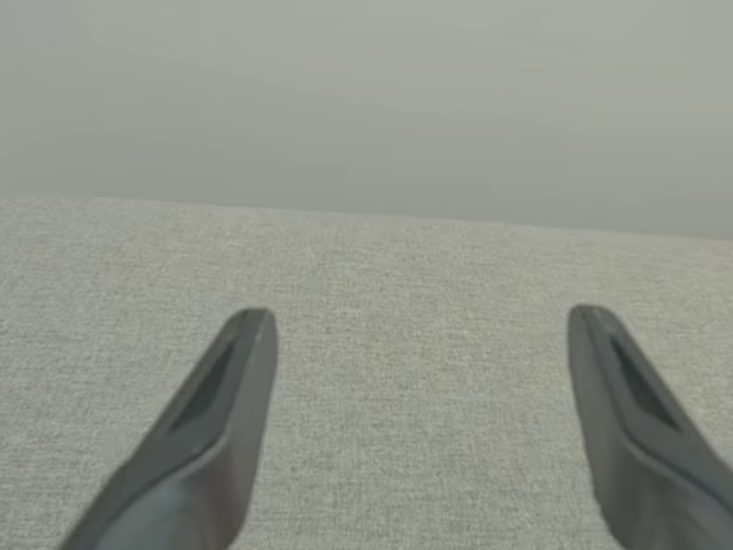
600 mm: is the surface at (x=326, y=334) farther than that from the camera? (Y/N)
N
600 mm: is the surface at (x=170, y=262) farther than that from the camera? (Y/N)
N
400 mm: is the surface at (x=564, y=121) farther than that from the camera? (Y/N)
Y
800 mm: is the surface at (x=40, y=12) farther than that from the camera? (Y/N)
N
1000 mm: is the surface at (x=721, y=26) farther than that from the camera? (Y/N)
N
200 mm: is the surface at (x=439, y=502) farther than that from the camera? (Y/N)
Y
